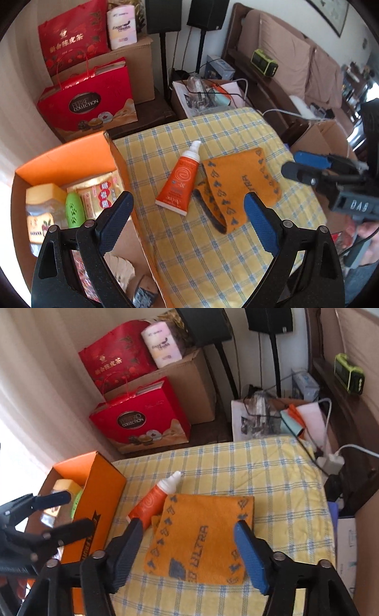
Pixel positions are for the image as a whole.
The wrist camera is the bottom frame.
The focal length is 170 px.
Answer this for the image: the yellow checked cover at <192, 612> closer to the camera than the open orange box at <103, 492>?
yes
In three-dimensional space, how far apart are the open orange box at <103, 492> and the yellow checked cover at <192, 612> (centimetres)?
Roughly 23.1 centimetres in a straight line.
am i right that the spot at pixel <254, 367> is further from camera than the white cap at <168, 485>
yes
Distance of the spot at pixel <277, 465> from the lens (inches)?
Maybe 9.6 inches.
